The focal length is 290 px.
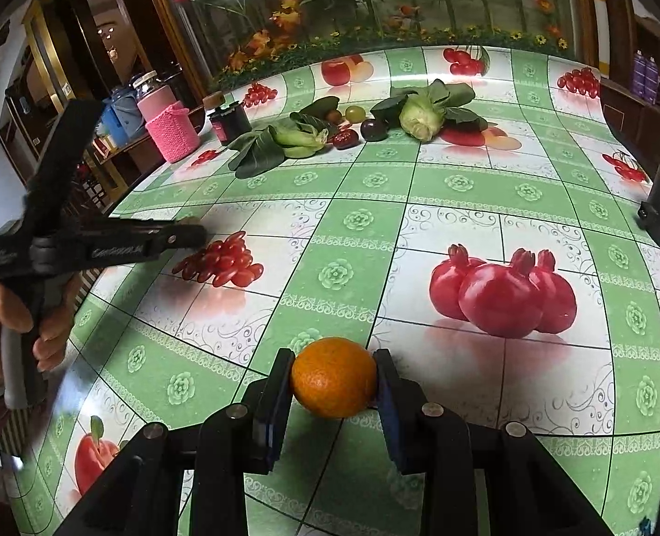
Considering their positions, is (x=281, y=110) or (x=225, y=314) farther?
(x=281, y=110)

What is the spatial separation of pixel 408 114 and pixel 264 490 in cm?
31.3

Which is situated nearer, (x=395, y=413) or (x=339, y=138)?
(x=395, y=413)

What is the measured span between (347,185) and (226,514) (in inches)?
8.94

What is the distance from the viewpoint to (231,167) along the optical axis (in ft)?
1.065

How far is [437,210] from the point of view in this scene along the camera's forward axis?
186mm

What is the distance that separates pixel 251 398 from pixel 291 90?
522 mm

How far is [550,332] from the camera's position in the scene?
0.110 meters

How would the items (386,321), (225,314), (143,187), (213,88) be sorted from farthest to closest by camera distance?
(213,88) > (143,187) > (225,314) > (386,321)

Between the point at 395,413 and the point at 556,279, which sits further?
the point at 556,279

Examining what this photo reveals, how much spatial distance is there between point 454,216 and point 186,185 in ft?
1.097

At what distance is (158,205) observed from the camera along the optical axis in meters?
0.333

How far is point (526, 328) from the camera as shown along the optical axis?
11.5 centimetres

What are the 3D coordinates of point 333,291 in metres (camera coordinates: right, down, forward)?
(0.002, 0.013, 0.162)

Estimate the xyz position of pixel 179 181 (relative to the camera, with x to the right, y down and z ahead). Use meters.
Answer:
(-0.222, -0.131, 0.368)

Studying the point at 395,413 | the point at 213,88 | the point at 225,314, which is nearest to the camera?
the point at 395,413

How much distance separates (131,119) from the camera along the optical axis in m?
1.148

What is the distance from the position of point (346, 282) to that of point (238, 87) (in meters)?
1.384

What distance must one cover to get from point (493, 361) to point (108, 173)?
246.4 centimetres

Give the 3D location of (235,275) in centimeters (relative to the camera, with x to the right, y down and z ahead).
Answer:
(-6.6, 0.5, 19.1)

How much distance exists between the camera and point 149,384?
0.148 meters

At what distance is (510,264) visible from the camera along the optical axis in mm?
142

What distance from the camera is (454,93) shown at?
0.253 meters
